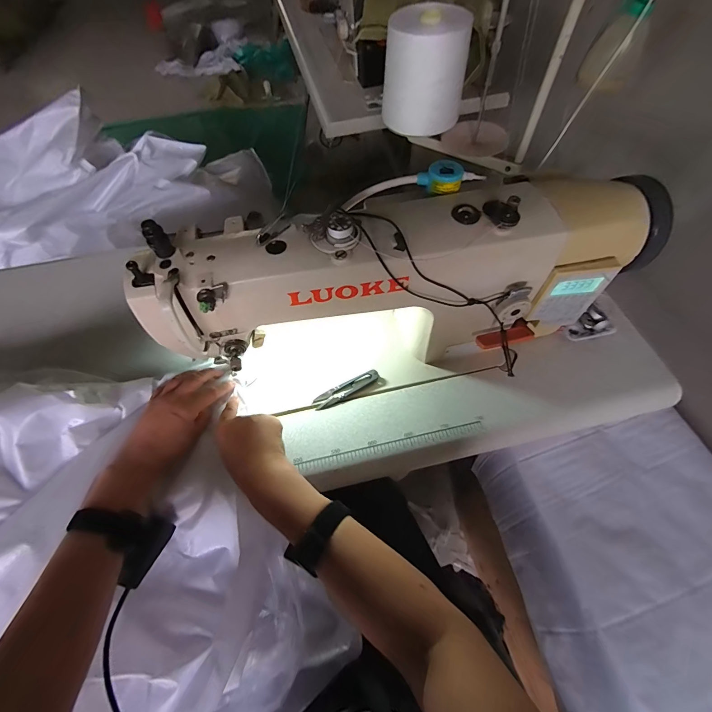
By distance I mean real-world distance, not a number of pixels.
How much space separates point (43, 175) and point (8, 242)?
0.833 ft

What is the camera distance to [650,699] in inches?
19.03

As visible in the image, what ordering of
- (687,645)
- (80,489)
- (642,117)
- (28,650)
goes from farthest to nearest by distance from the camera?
(642,117)
(687,645)
(80,489)
(28,650)

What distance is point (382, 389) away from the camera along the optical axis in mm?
504

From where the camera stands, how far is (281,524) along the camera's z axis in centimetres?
34.6

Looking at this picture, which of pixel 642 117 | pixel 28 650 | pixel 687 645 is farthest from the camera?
pixel 642 117

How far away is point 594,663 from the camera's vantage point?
539 millimetres

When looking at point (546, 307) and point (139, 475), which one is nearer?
point (139, 475)

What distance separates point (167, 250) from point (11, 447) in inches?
10.81

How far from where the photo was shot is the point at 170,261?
336 millimetres

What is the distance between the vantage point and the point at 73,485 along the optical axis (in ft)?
1.284

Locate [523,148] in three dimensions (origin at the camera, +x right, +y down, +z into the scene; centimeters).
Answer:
(31.0, -38.3, 63.0)

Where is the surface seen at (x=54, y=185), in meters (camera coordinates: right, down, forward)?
(-0.938, -0.529, 1.060)

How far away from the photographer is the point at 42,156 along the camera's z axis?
1.078 m

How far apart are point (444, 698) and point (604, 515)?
501mm

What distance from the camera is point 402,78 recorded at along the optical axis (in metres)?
0.618

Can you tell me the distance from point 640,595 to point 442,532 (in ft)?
1.989

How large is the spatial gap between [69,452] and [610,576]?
799mm

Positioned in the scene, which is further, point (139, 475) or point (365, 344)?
point (365, 344)

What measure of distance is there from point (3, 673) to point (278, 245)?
41.0 centimetres

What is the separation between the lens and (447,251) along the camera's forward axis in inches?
13.65

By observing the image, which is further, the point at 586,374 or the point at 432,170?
the point at 586,374

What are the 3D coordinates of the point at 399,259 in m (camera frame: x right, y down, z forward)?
(0.044, -0.097, 0.341)
